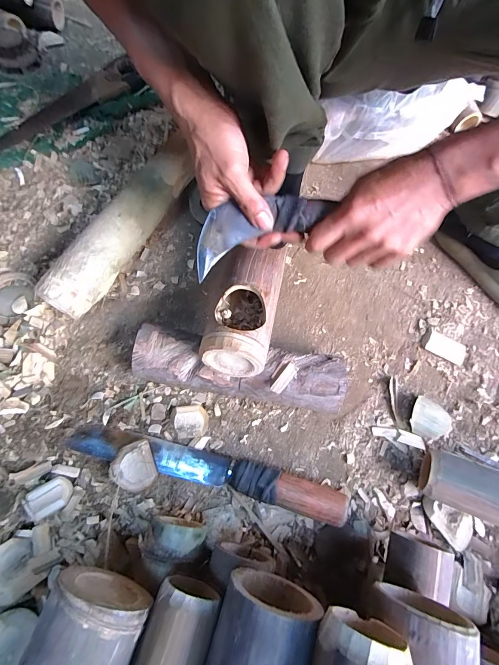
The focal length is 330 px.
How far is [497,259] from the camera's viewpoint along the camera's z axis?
49.3 cm

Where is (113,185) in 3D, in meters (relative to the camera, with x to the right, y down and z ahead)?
(-0.245, -0.264, 0.586)

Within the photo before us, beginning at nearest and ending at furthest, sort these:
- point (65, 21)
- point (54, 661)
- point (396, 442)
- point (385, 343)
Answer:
1. point (54, 661)
2. point (396, 442)
3. point (385, 343)
4. point (65, 21)

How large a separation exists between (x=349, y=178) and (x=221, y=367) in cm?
45.7

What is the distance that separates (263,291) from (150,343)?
0.160 meters

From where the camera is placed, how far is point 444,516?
1.277 ft

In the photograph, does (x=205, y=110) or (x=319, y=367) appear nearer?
(x=205, y=110)

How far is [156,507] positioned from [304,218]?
0.360 m

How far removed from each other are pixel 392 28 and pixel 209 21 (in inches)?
8.30

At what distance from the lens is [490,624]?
0.348 metres

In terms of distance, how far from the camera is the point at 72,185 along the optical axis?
22.51 inches

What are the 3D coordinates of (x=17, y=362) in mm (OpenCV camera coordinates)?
(-312, 41, 435)

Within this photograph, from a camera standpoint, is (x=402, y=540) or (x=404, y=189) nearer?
(x=404, y=189)

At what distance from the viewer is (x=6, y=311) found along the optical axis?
0.470 m

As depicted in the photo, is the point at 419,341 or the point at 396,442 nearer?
the point at 396,442

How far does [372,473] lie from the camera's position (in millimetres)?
416

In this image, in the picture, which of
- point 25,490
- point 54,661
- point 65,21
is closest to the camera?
point 54,661

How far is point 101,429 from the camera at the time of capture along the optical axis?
1.368ft

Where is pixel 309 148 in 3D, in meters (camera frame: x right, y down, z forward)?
(0.074, -0.226, 0.401)

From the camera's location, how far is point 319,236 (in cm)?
31.6

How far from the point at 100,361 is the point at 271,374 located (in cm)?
24.7

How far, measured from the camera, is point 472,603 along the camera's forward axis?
355 mm

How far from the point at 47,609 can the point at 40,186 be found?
608 millimetres
